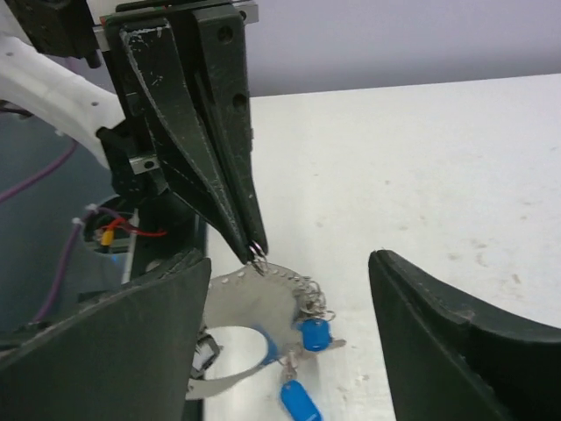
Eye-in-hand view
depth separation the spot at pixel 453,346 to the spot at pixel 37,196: 452 mm
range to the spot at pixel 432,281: 104 mm
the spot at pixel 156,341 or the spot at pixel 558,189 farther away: the spot at pixel 558,189
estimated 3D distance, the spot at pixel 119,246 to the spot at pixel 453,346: 451 mm
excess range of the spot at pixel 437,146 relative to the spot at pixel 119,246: 101 mm
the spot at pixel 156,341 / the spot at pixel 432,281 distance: 74 mm
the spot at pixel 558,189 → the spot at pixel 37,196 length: 708 mm
